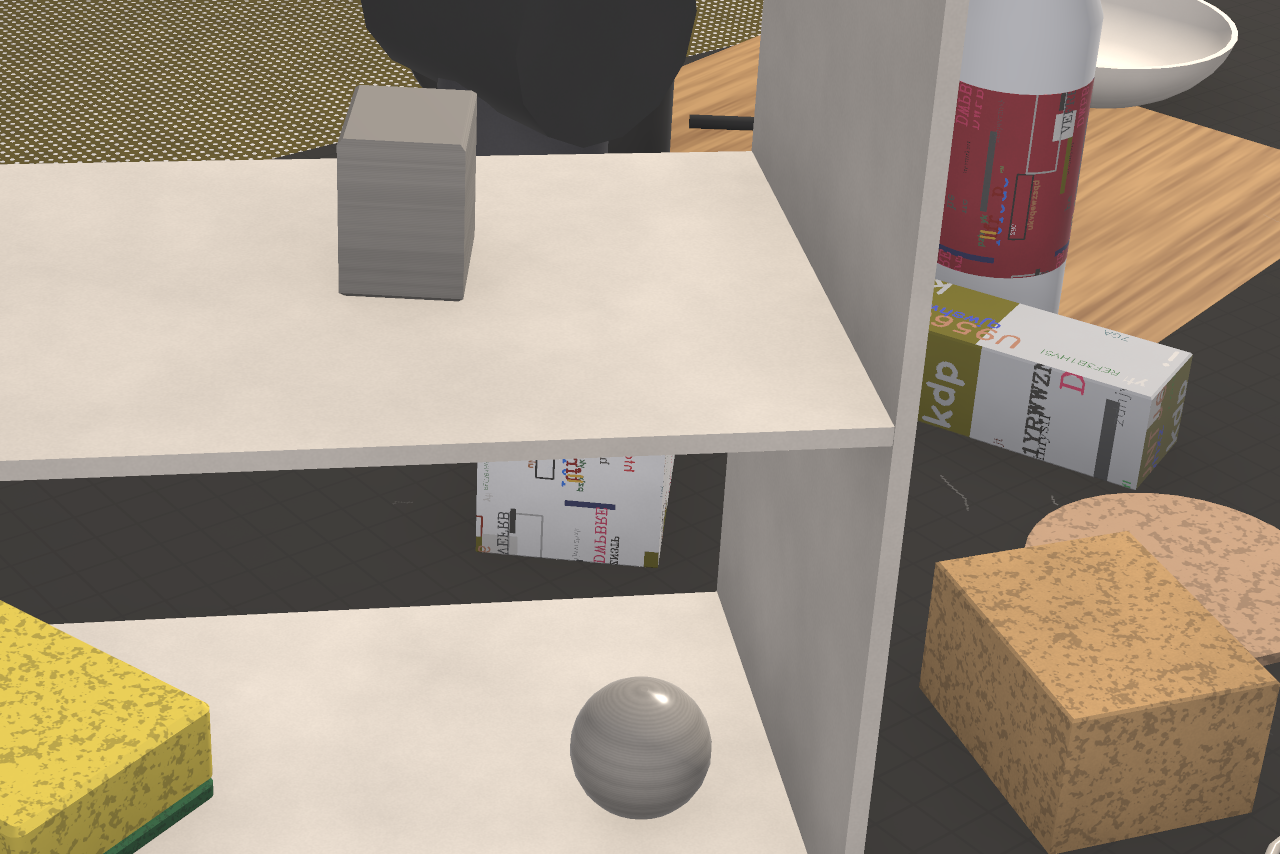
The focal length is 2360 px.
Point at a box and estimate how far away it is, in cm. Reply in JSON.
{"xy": [1095, 690], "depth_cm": 66.0}
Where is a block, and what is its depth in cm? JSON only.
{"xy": [406, 193], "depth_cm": 58.4}
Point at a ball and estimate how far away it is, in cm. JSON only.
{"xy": [640, 747], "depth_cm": 64.4}
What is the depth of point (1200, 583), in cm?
79.2
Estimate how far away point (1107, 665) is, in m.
0.671
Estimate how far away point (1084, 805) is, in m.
0.665
